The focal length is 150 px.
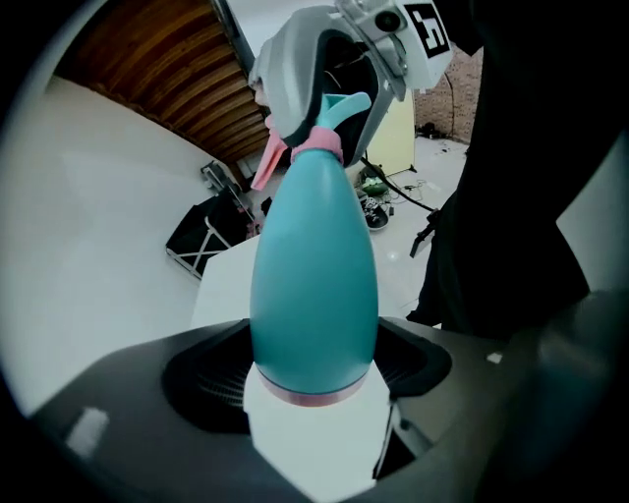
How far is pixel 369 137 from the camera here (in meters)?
0.096

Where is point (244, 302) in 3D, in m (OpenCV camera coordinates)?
(-0.202, 0.157, 0.396)

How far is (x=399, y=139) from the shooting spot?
63.44 inches

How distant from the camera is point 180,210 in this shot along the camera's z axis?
1.201 metres

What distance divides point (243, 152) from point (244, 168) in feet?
2.970

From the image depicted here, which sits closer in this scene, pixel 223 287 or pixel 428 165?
pixel 223 287

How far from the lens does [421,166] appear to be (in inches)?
76.87

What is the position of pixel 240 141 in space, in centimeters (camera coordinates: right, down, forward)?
(-135.2, -197.0, 222.4)

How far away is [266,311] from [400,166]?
2632mm

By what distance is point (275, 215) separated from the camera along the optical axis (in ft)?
0.204

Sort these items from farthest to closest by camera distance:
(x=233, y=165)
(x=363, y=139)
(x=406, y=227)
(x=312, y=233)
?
(x=233, y=165) → (x=406, y=227) → (x=363, y=139) → (x=312, y=233)

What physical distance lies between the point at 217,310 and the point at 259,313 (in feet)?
1.523

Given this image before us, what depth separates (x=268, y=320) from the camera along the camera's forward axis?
0.060 meters

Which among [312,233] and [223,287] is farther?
[223,287]

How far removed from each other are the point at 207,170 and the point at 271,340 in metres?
2.450

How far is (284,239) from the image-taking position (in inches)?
2.25

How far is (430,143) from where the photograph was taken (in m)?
2.419
